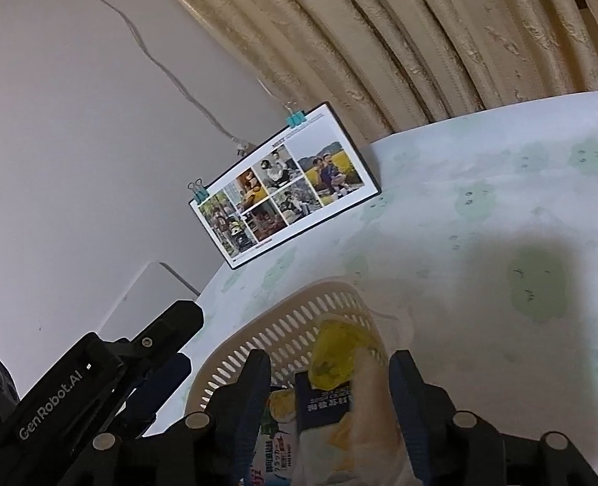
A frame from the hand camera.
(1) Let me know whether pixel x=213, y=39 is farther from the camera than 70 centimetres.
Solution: Yep.
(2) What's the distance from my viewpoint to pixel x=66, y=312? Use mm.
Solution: Approximately 776 millimetres.
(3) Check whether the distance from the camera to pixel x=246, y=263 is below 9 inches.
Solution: Nope.
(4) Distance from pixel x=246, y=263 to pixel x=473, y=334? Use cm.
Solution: Approximately 41.4 centimetres.
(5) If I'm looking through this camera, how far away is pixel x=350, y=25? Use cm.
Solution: Approximately 72.2 centimetres.
